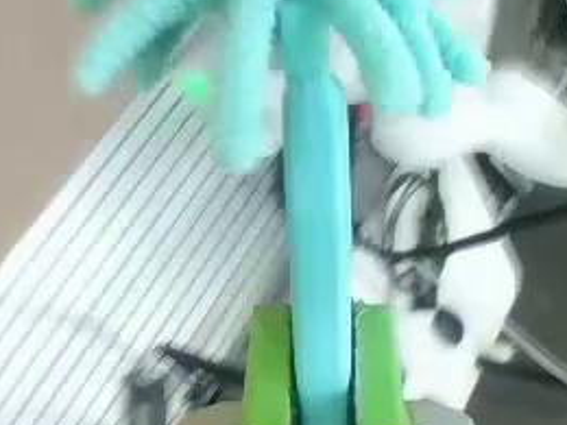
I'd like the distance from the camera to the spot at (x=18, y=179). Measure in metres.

0.764 metres

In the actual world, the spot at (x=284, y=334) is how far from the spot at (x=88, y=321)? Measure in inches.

36.9 inches

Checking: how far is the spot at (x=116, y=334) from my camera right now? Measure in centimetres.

106.5 centimetres

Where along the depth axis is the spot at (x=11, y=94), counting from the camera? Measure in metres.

0.742 metres

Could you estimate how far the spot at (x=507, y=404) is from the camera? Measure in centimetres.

291.0 centimetres

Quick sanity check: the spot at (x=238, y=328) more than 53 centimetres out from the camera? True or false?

true

